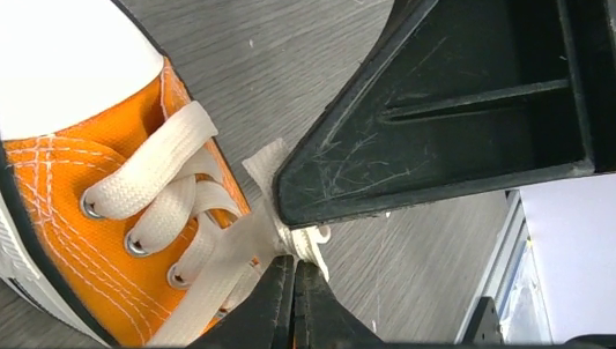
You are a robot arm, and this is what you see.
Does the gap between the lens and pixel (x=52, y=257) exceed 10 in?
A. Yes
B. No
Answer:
B
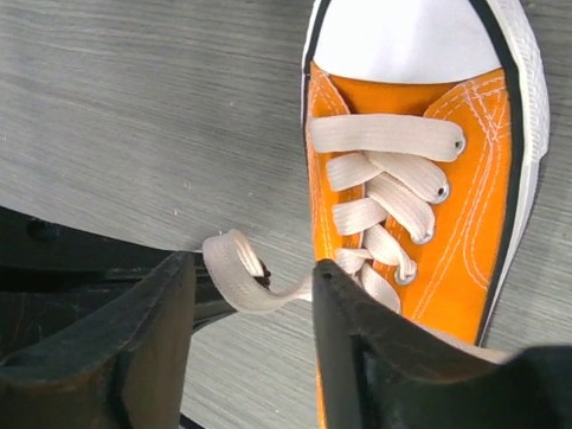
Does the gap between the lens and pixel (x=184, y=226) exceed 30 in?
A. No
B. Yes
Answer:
A
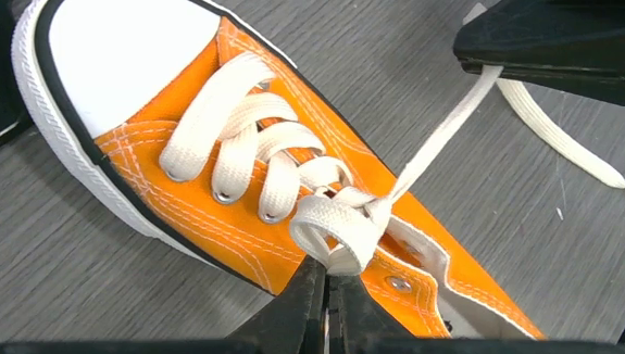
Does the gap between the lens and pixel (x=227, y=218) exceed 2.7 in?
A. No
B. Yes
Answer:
B
